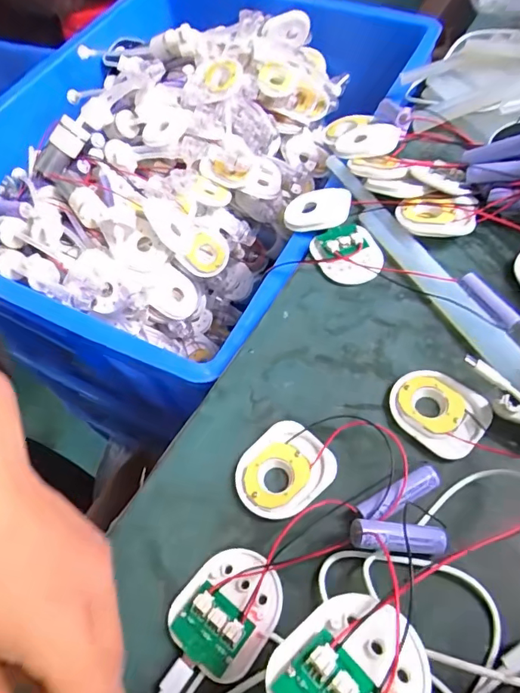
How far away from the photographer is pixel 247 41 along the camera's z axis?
55.0cm

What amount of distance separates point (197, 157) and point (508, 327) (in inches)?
13.20

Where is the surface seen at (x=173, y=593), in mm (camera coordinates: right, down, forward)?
(-47, 134, 257)

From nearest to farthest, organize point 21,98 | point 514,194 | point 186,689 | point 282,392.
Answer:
point 186,689, point 282,392, point 514,194, point 21,98

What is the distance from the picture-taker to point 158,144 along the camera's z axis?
0.489 m

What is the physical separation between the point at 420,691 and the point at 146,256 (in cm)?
38.7

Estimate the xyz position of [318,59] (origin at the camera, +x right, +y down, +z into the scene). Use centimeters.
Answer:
(7.6, -37.0, 61.5)

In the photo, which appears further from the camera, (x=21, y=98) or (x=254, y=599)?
(x=21, y=98)

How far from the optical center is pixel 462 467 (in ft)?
0.915

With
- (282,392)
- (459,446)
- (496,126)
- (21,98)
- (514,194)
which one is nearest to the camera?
(459,446)

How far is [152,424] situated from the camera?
1.869ft

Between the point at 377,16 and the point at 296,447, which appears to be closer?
the point at 296,447

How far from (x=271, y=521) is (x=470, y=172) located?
311 millimetres

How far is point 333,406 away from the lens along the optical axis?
31.3 cm

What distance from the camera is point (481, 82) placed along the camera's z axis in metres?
0.437

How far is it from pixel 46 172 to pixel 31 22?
3.792ft

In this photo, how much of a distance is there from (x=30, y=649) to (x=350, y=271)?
305 mm

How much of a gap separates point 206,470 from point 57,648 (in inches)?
5.64

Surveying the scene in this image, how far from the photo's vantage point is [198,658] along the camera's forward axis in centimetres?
23.2

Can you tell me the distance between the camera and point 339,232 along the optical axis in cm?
38.5

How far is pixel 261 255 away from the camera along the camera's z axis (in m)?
0.610

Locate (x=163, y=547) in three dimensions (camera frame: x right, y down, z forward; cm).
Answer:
(-5.5, 11.4, 27.0)

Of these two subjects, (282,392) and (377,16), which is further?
(377,16)
